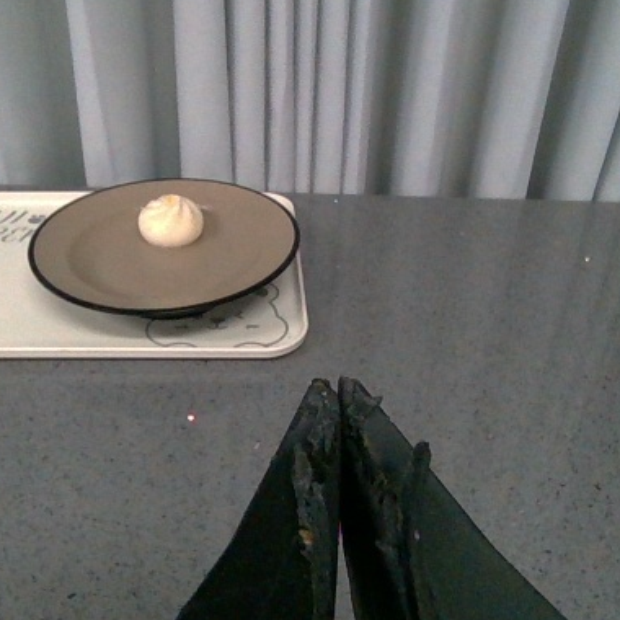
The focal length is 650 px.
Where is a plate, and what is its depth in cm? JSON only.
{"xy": [90, 255], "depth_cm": 56.5}
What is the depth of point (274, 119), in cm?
70.0
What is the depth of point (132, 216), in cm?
62.4
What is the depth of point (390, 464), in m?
0.08
